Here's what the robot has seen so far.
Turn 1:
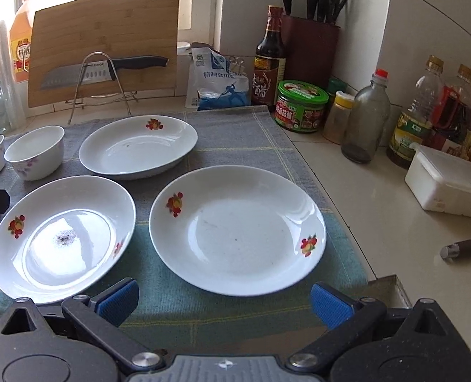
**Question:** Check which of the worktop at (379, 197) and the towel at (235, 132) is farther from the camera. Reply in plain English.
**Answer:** The towel is more distant.

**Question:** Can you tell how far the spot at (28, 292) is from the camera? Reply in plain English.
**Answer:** Roughly 189 millimeters.

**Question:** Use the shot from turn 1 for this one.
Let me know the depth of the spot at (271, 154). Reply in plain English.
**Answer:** Estimated at 437 millimeters.

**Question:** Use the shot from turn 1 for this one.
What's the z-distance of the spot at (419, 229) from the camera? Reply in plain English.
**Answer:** Estimated at 333 millimeters.

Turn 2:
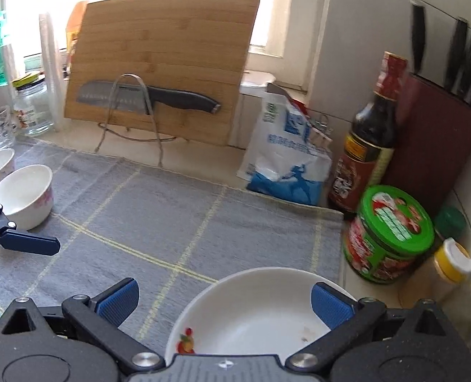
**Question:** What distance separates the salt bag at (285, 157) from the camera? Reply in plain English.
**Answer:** Roughly 376 millimeters from the viewpoint.

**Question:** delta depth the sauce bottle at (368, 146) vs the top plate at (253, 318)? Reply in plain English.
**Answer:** 64 millimeters farther.

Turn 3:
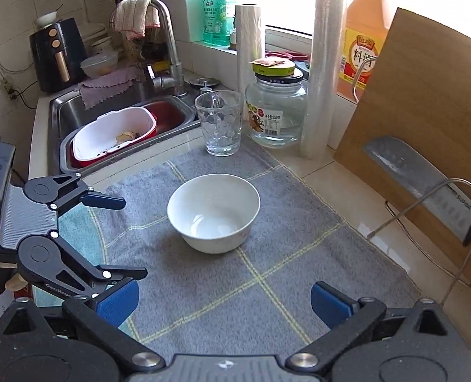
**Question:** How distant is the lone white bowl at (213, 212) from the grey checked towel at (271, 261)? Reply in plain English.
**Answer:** They're about 104 millimeters apart.

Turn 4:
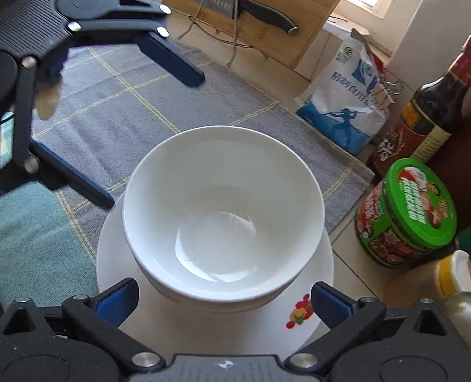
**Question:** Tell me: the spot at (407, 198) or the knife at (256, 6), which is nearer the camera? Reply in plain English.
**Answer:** the spot at (407, 198)

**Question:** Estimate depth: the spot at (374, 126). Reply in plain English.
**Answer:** I'd estimate 321 millimeters.

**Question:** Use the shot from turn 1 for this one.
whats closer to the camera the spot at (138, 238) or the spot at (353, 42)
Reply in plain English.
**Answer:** That's the spot at (138, 238).

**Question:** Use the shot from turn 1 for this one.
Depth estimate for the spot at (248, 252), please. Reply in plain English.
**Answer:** It's 271 millimeters away.

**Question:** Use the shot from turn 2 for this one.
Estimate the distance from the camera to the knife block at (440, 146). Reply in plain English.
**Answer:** Roughly 273 millimeters from the viewpoint.

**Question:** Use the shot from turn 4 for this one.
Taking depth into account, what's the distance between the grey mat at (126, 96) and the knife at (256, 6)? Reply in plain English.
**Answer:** Just about 240 millimeters.

